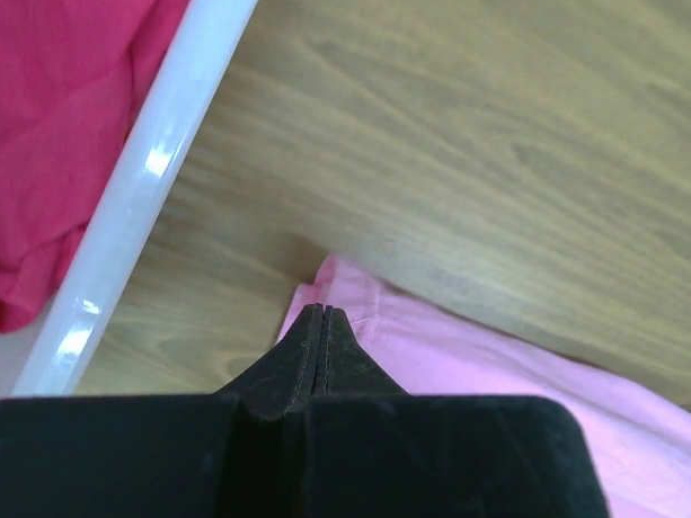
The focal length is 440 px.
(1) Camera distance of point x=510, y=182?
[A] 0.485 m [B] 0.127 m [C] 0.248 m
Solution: C
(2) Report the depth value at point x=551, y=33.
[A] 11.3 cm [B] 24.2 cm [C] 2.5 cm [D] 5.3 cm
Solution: B
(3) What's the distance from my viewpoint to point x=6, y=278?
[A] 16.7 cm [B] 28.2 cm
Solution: A
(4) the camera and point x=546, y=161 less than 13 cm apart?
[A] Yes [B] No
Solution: B
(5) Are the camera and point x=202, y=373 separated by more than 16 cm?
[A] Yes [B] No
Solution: A
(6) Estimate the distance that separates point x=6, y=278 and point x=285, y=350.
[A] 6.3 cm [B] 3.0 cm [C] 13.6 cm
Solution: C
